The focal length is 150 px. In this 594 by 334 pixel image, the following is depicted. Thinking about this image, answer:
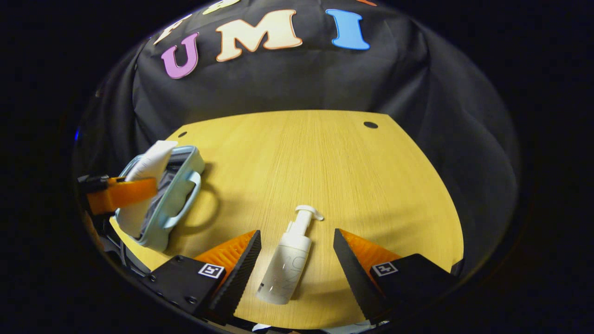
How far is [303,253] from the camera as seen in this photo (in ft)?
0.54

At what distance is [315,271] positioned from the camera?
0.17 metres

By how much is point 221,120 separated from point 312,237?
2.306ft

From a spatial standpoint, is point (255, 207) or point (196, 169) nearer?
point (255, 207)

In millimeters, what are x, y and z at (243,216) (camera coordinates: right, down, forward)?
(-96, 93, 248)

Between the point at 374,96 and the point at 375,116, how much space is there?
0.490 feet

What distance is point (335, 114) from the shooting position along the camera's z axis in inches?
21.96

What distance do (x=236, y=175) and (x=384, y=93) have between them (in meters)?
0.75

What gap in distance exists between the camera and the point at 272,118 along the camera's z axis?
58.1 cm

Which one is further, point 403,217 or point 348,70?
point 348,70

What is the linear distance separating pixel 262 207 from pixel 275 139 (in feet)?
0.84

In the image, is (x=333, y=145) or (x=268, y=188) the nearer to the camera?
(x=268, y=188)

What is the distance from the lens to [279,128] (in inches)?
19.52

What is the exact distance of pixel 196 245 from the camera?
0.646 feet

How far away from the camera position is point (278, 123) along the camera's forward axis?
0.53 m

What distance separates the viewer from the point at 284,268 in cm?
14.4

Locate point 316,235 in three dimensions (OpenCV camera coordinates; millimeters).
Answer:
(31, 115, 213)

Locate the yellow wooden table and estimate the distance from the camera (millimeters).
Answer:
(325, 162), 341 millimeters

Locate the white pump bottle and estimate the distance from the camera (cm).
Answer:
(288, 260), 15.4 cm
